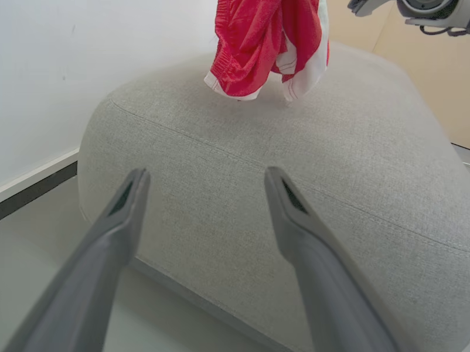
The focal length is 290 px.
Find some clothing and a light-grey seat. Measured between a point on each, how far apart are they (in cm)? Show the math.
Clothing: at (271, 17), depth ≈ 29.5 cm
Light-grey seat: at (356, 142), depth ≈ 35.2 cm
Offset in the image plane ≈ 17.6 cm
Depth offset = 35.2 - 29.5 = 5.7 cm
Straight-line distance = √(offset in the image plane² + depth offset²) = √(17.6² + 5.7²) = 18.5 cm
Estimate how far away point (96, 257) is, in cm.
7.0
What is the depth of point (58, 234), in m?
0.578
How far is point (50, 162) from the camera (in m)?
0.649
